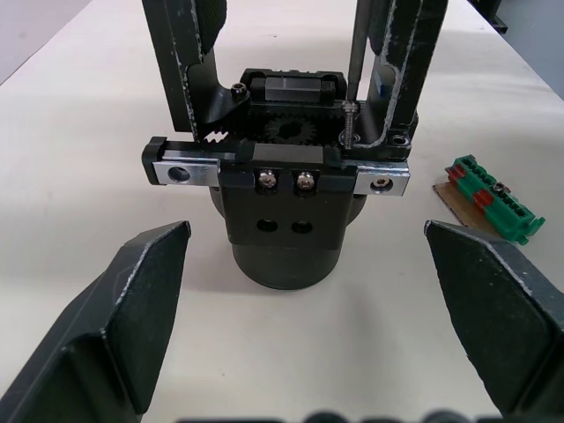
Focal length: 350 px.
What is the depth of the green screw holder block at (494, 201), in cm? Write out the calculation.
Physical size ~ 4.7 cm
Edge pixels: (452, 165), (532, 234)
Apparent size = sqrt((532 - 452)**2 + (234 - 165)**2) = 106 px
Distance = focal length * physical size / apparent size = 350 * 4.7 / 106 = 15.5 cm
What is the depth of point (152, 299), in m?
0.074
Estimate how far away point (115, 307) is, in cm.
6.0
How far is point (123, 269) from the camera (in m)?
0.068
